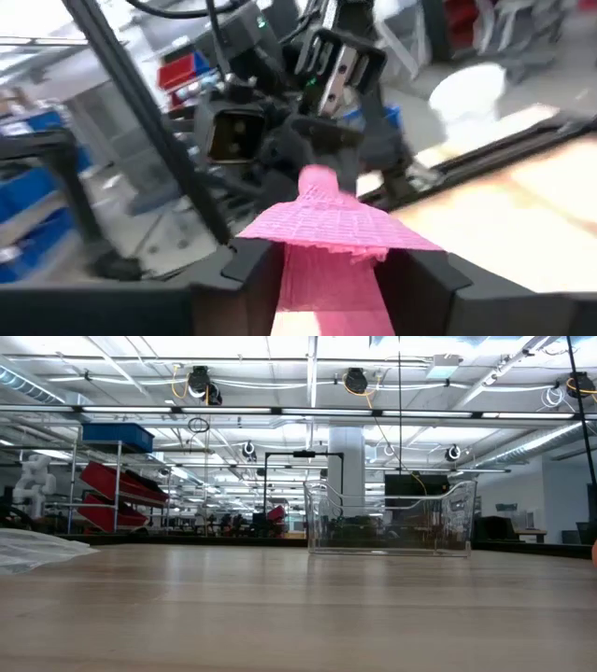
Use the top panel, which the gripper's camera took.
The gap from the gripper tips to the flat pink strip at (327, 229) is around 0.022 metres.
